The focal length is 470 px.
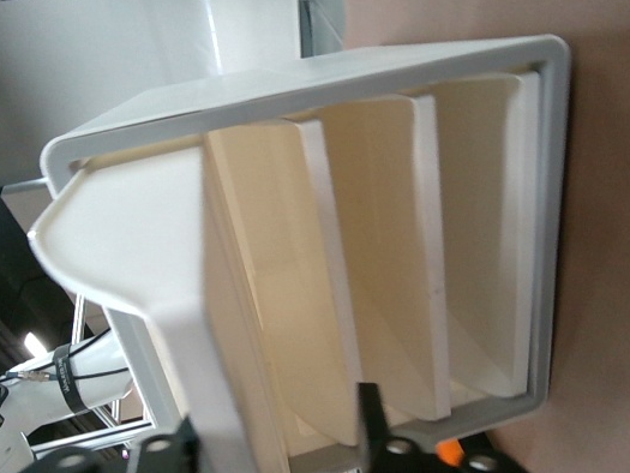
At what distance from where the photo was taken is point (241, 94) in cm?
27.3

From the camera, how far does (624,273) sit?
265 mm

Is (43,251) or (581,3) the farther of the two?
(581,3)

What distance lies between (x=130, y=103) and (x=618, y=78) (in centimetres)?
33.4

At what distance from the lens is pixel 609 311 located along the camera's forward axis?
0.927 ft

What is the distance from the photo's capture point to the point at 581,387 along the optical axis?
1.055 feet

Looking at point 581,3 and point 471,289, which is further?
point 471,289

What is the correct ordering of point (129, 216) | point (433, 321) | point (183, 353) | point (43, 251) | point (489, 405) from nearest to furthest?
1. point (183, 353)
2. point (43, 251)
3. point (129, 216)
4. point (433, 321)
5. point (489, 405)

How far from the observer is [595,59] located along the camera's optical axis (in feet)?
0.844

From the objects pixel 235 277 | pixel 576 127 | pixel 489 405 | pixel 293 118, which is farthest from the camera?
pixel 489 405

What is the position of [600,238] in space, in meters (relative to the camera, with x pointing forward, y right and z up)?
(0.279, 0.173, -0.001)

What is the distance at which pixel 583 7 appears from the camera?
0.258 metres

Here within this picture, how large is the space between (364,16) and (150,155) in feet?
1.492

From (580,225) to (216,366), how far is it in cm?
26.7

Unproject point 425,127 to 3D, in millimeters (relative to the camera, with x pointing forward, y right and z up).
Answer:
(275, 65, 64)

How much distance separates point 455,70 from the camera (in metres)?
0.254

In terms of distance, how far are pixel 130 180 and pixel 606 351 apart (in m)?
0.298

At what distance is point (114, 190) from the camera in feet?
0.645

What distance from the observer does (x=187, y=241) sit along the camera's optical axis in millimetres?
135

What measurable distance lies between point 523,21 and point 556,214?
0.130 metres

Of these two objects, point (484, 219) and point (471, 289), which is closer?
point (484, 219)

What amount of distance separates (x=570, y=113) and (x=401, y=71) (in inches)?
4.60

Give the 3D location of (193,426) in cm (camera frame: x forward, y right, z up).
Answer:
(12.3, -3.3, -5.1)
